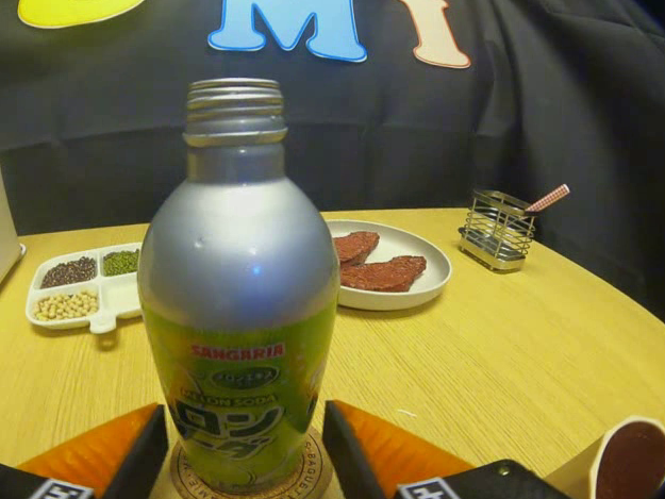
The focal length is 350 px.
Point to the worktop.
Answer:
(516,355)

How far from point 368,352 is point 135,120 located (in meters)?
0.54

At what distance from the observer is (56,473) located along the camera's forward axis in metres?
0.06

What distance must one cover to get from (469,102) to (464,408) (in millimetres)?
861

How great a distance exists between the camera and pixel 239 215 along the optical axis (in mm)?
80

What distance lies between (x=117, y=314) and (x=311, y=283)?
229 mm

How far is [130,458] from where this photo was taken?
0.08 m

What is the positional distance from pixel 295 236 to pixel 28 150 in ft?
2.01

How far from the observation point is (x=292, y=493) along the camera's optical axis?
12.4 centimetres

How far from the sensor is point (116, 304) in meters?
0.26

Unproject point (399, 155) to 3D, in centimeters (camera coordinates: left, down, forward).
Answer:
(-16.4, -24.7, 78.0)

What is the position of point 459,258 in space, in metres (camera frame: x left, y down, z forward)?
(-0.180, 0.011, 0.471)

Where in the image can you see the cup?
[621,467]

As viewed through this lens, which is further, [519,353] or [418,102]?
[418,102]

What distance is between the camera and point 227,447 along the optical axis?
98 mm

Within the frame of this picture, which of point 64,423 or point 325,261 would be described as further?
point 64,423

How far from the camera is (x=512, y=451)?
17.1 cm

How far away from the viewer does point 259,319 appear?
7.8 cm

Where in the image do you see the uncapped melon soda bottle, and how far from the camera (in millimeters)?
(238, 302), 76 millimeters
